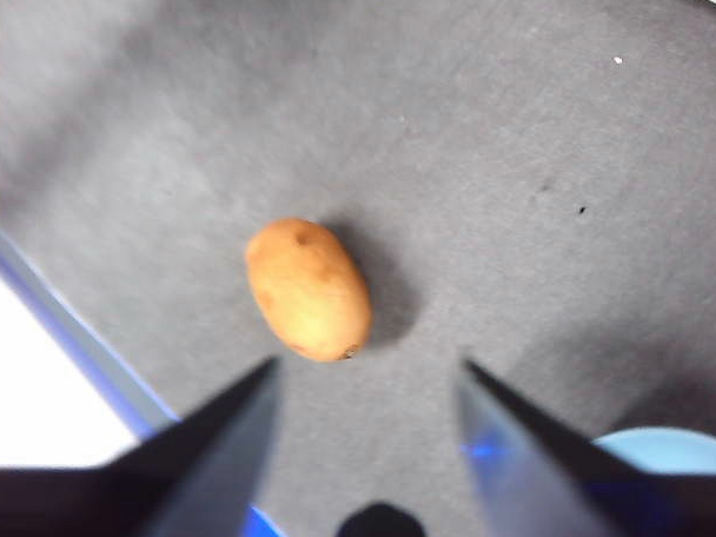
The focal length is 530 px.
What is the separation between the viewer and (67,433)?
38.5 centimetres

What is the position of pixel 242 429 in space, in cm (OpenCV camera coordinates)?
(-2.1, 2.9, 9.7)

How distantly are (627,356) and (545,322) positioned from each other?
4.4cm

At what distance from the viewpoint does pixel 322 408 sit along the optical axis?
1.074 feet

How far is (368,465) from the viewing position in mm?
311

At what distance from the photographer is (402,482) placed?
0.303 m

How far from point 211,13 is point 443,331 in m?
0.312

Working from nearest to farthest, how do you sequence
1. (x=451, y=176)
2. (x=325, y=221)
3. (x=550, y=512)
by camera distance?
(x=550, y=512) < (x=451, y=176) < (x=325, y=221)

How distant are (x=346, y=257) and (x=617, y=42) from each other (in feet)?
0.680

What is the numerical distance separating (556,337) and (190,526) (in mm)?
252

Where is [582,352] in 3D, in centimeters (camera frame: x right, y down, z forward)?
(12.2, 4.6, 28.6)

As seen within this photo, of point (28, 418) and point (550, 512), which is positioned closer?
point (550, 512)

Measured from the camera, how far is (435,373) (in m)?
0.310

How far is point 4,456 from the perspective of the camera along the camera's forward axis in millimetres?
395

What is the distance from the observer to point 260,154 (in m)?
0.380

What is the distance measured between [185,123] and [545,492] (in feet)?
1.282

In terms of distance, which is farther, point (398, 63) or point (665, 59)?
point (398, 63)

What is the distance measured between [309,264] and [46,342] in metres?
0.242

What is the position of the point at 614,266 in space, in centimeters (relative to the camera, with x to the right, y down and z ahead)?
(14.1, -0.1, 29.0)

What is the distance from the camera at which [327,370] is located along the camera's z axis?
13.05 inches

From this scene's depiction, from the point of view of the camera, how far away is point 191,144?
1.318ft

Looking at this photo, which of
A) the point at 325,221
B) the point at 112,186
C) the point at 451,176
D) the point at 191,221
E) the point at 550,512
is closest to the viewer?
the point at 550,512

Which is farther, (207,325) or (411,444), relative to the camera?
(207,325)
